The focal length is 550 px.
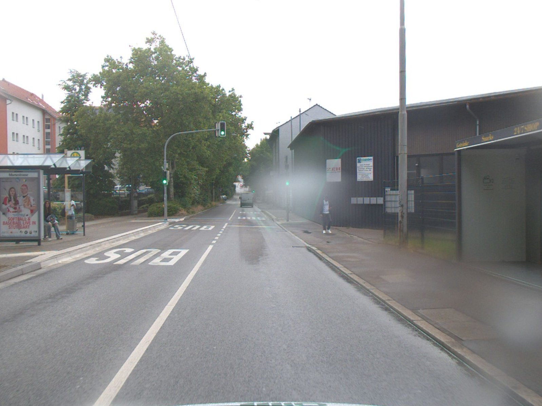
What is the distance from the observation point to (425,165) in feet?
90.1

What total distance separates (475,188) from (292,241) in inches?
375

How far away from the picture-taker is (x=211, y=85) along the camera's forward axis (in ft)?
168

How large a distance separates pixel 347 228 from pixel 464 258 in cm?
1740

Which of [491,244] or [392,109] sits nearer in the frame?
[491,244]

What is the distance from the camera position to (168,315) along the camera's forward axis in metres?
7.25

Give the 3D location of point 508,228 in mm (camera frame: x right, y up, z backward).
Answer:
(5141, -523, -12021)

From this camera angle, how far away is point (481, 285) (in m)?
9.24

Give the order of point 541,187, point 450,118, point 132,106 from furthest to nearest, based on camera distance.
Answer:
point 132,106 → point 450,118 → point 541,187

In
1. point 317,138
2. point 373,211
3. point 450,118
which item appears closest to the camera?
point 450,118

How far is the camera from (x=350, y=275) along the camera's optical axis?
11317 mm

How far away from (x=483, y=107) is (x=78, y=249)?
19.1 m

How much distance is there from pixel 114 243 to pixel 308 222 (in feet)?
59.4

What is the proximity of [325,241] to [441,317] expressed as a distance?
43.7 feet

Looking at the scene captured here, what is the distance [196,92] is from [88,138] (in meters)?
10.5

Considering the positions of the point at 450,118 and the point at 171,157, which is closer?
the point at 450,118

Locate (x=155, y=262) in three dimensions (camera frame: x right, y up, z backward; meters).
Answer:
(-2.80, -1.38, -13.23)

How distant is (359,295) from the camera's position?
9.01m

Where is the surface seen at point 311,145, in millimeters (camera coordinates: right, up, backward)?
(2693, 3632, -36491)

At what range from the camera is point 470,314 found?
281 inches

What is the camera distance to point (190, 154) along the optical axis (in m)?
51.2

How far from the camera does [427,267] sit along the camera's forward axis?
1166 centimetres

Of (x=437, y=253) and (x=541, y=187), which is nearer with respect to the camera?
(x=541, y=187)
